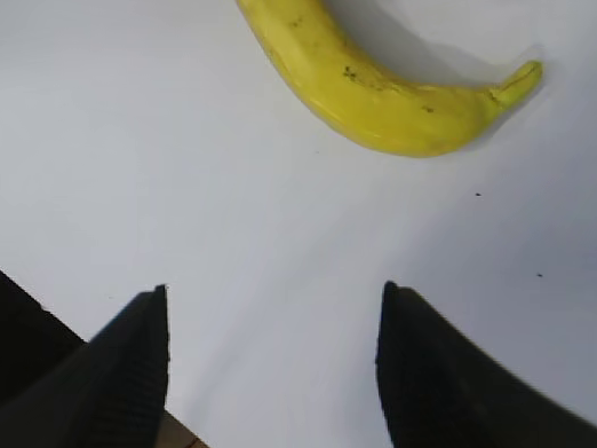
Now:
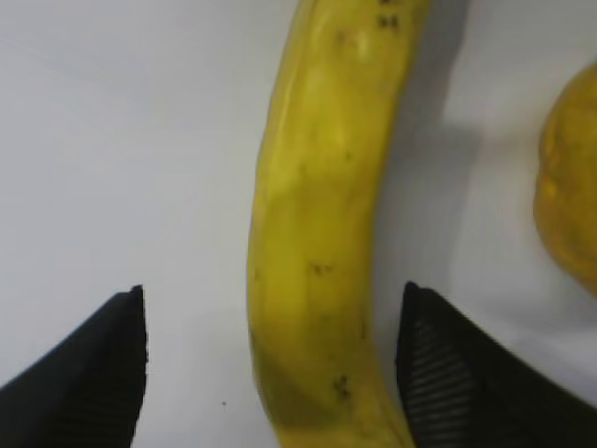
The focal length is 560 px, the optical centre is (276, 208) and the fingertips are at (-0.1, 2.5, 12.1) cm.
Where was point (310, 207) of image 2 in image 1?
out of view
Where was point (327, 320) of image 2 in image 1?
[317, 45]
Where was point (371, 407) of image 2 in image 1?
[374, 74]
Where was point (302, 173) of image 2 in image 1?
out of view
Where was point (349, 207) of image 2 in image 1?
out of view
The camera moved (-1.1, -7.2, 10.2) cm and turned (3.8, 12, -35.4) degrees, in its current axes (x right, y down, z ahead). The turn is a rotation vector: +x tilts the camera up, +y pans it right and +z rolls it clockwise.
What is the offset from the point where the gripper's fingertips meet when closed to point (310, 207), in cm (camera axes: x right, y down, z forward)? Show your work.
Match in image 1: out of view, so can't triangulate
Estimated depth ≈ 13.5 cm
Right of the camera = (x − centre x) × depth / focal length = (310 − 276) × 13.5 / 560 = 0.8 cm
Down from the camera = (y − centre y) × depth / focal length = (207 − 208) × 13.5 / 560 = 0.0 cm
From the fingertips = (right, down, depth) − fingertips = (0.8, 0.0, 13.5) − (-0.1, 2.5, 12.1) = (0.9, -2.5, 1.4) cm
Between the fingers? no
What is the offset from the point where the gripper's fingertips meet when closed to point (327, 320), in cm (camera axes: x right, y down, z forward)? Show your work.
Match in image 1: (317, 45)
Lens distortion: small
Without the rotation = (317, 45) rotated by (-3.8, -12, 35.4) degrees = (281, 102)
Parallax in y = 102 − 320 = -218 px
Pixels from centre = 102 − 208 = -106 px
Depth = (focal length × move down − pixels from centre × move ahead) / parallax = (560 × (-7.2) − (-106) × 10.2) / (-218) = (-4032 − (-1081.2)) / (-218) = -2950.8 / (-218) = 13.5 cm
Right of the camera = (x − centre x) × depth / focal length = (327 − 276) × 13.5 / 560 = 1.2 cm
Down from the camera = (y − centre y) × depth / focal length = (320 − 208) × 13.5 / 560 = 2.7 cm
From the fingertips = (right, down, depth) − fingertips = (1.2, 2.7, 13.5) − (-0.1, 2.5, 12.1) = (1.3, 0.2, 1.4) cm
Between the fingers? maybe
